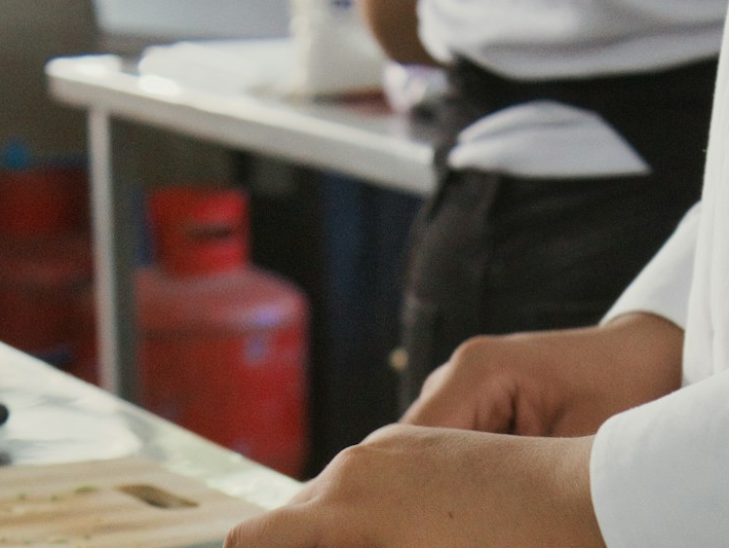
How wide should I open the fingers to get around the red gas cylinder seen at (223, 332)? 26 cm
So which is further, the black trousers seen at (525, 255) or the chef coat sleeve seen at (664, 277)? The black trousers is the farther one.
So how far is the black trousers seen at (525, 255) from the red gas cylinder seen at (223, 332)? roughly 187 cm
